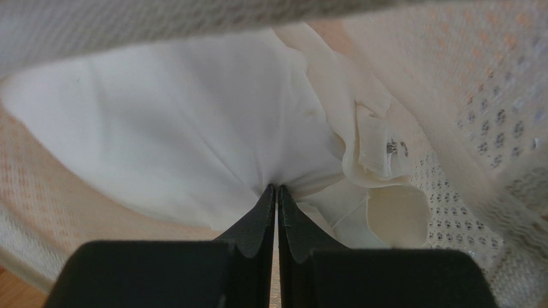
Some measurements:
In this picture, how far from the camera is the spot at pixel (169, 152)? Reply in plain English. Close to 6.2 in.
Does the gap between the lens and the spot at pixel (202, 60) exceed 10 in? No.
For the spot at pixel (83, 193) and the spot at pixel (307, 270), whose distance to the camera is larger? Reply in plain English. That's the spot at pixel (83, 193).
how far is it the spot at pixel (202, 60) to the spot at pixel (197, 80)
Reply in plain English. Around 0.4 in.
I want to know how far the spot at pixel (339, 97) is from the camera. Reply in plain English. Around 6.0 in.
